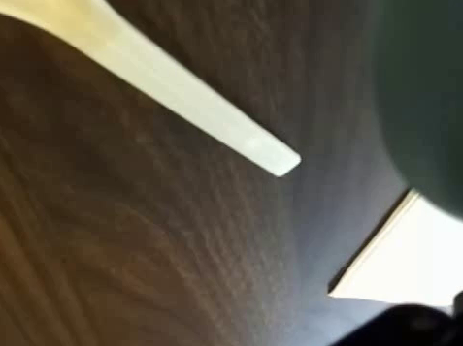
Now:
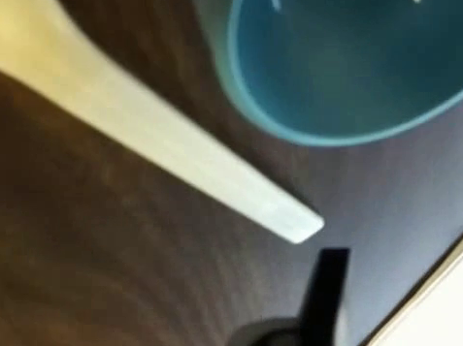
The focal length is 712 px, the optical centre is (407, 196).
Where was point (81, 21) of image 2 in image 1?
out of view
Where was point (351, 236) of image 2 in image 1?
[326, 171]
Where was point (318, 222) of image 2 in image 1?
[296, 158]
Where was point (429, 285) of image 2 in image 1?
[396, 217]
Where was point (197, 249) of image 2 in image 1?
[198, 181]
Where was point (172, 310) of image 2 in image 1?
[180, 234]
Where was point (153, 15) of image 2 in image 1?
out of view
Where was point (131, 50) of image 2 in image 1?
[141, 16]
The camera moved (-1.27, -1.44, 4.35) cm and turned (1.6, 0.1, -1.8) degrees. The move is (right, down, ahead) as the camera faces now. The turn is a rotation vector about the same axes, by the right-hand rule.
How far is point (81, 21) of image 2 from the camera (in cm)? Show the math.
Same point in image 1: out of view, so can't triangulate
Depth by eye ≈ 12.7 cm
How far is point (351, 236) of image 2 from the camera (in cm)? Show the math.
Same point in image 1: (326, 171)
Lens distortion: small
With the camera's turn undone = (326, 171) rotated by (-1.6, -0.1, 1.8) degrees = (325, 188)
Shift in y = 188 − 236 = -48 px
Pixels from centre = 188 − 196 = -8 px
Depth = (focal length × move down − pixels from centre × move ahead) / shift = (712 × (-1.44) − (-8) × 4.35) / (-48) = (-1025.28 − (-34.8)) / (-48) = -990.48 / (-48) = 20.6 cm
